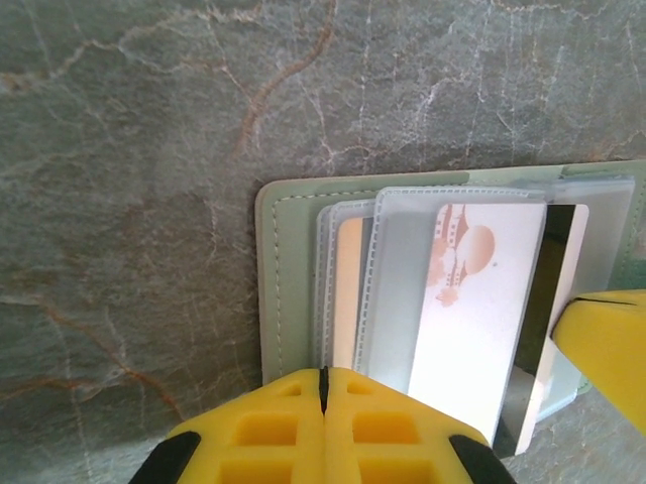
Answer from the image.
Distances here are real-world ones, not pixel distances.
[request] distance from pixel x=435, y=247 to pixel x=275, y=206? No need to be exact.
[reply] 4 cm
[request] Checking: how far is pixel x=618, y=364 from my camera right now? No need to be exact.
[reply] 10 cm
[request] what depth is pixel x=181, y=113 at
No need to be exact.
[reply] 7 cm
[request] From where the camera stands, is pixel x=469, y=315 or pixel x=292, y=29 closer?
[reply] pixel x=292, y=29
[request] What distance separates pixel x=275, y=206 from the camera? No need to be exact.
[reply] 8 cm
